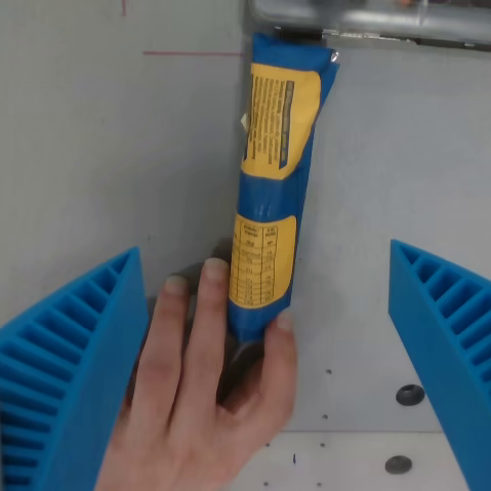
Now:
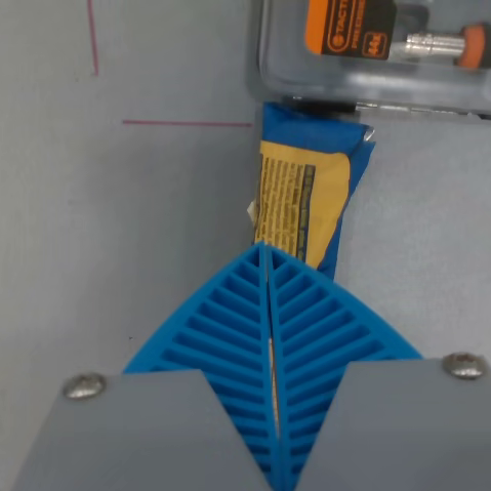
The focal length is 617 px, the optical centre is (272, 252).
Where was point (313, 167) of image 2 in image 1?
[292, 82]
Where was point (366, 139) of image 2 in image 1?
[332, 60]
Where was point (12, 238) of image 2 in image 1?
[56, 152]
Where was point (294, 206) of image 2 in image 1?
[278, 114]
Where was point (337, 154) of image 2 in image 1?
[311, 72]
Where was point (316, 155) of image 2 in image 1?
[294, 72]
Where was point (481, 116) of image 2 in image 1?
[416, 41]
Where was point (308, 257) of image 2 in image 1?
[289, 156]
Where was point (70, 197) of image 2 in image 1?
[102, 116]
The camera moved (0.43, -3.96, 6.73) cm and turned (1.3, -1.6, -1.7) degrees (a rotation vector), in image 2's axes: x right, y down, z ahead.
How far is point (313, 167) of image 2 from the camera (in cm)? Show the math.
Same point in image 1: (292, 82)
Lens distortion: small
Without the rotation = (292, 82) rotated by (-1.3, 1.6, 1.7) degrees = (314, 98)
Disparity in y = 98 - 167 = -69 px
Pixels from centre = 98 - 252 = -154 px
Depth = (focal length × move down - pixels from centre × move ahead) / disparity = (617 × (-3.96) - (-154) × 6.73) / (-69) = (-2443.32 - (-1036.42)) / (-69) = -1406.9 / (-69) = 20.4 cm
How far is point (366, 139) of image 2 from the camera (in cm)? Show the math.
Same point in image 1: (332, 60)
Lens distortion: small
Without the rotation = (332, 60) rotated by (-1.3, 1.6, 1.7) degrees = (354, 77)
Disparity in y = 77 - 139 = -62 px
Pixels from centre = 77 - 252 = -175 px
Depth = (focal length × move down - pixels from centre × move ahead) / disparity = (617 × (-3.96) - (-175) × 6.73) / (-62) = (-2443.32 - (-1177.75)) / (-62) = -1265.57 / (-62) = 20.4 cm
